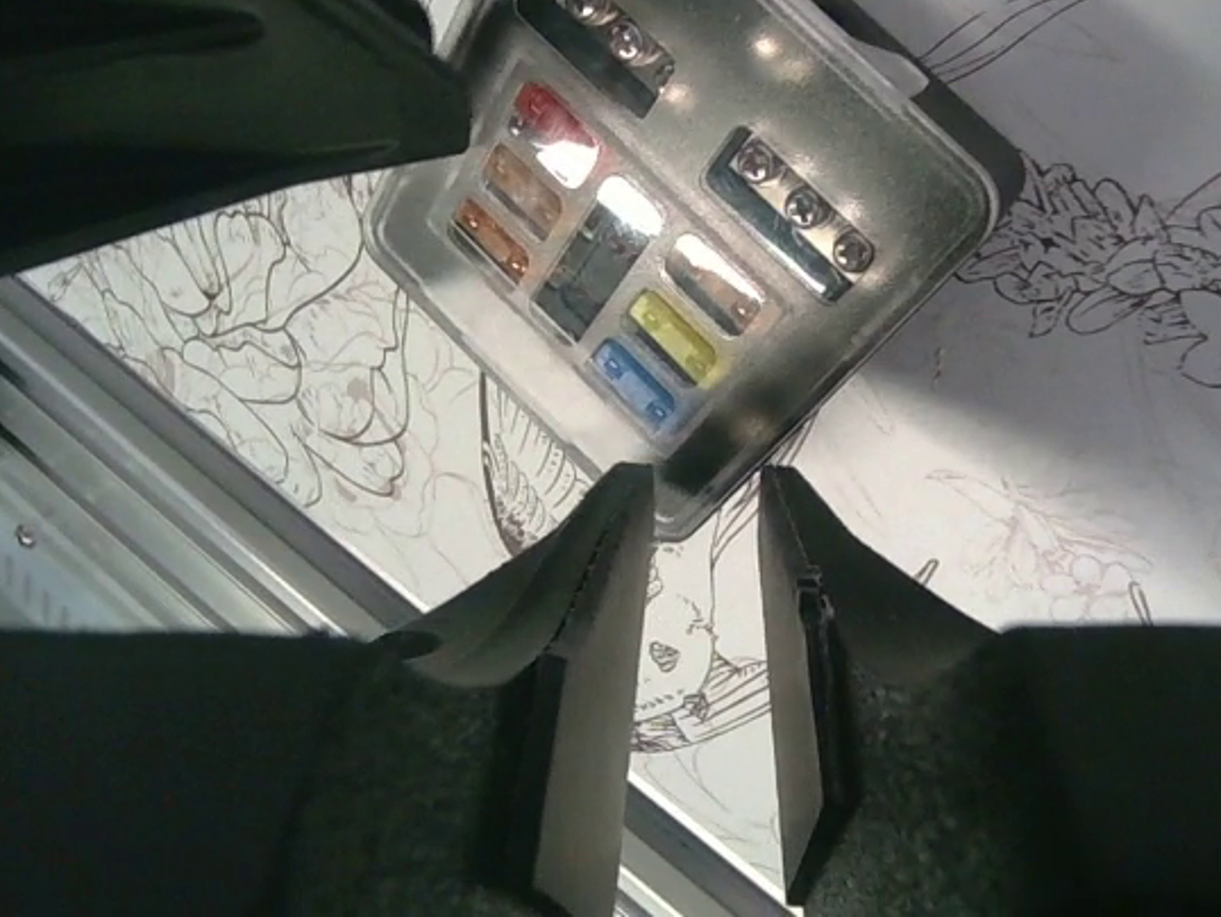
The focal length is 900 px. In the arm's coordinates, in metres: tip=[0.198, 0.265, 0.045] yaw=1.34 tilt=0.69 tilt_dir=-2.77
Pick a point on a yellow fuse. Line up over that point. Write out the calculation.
Yellow fuse: at (661, 325)
Spot straight below the gripper: (691, 478)
Error right in the picture ≈ -0.004 m
Error up in the picture ≈ 0.027 m
Picture right, in the arm's axes = (cos(yaw), sin(yaw)) = (cos(1.34), sin(1.34)) = (0.229, 0.973)
Picture up, in the arm's axes = (-sin(yaw), cos(yaw)) = (-0.973, 0.229)
Move = error right · picture right + error up · picture up = -0.004 · (0.229, 0.973) + 0.027 · (-0.973, 0.229) = (-0.027, 0.002) m
Goal = tip + move = (0.198, 0.265) + (-0.027, 0.002) = (0.171, 0.267) m
Distance to move = √((-0.027)² + 0.002²) = 0.027 m
Already lined up (within 0.02 m)? 0.027 ≥ 0.02, so no
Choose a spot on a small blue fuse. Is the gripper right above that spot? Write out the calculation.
Small blue fuse: at (632, 382)
Spot straight below the gripper: (691, 478)
Error right in the picture ≈ -0.011 m
Error up in the picture ≈ 0.016 m
Picture right, in the arm's axes = (cos(yaw), sin(yaw)) = (cos(1.34), sin(1.34)) = (0.229, 0.973)
Picture up, in the arm's axes = (-sin(yaw), cos(yaw)) = (-0.973, 0.229)
Move = error right · picture right + error up · picture up = -0.011 · (0.229, 0.973) + 0.016 · (-0.973, 0.229) = (-0.018, -0.007) m
Goal = tip + move = (0.198, 0.265) + (-0.018, -0.007) = (0.180, 0.258) m
Distance to move = √((-0.018)² + (-0.007)²) = 0.019 m
Lined up (within 0.02 m)? 0.019 < 0.02, so yes
